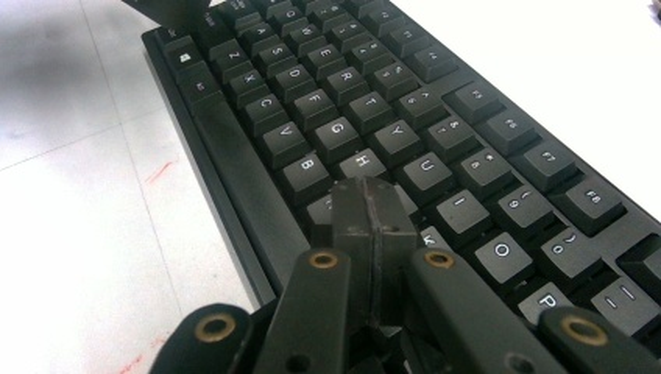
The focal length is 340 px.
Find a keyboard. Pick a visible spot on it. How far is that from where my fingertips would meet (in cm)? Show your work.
Where the fingertips would meet: at (356, 206), depth ≈ 11.2 cm
Keyboard: at (321, 95), depth ≈ 14.6 cm
Forward = object depth - fingertip depth = 14.6 - 11.2 = 3.4 cm
Right of the fingertips ≈ -1.2 cm
Down from the fingertips ≈ -4.5 cm
Distance = sqrt(forward^2 + right^2 + down^2) = sqrt(3.4^2 + (-1.2)^2 + (-4.5)^2) = 5.8 cm
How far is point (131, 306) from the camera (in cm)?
12.3
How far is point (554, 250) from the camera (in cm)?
10.6
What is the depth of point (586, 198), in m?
0.115
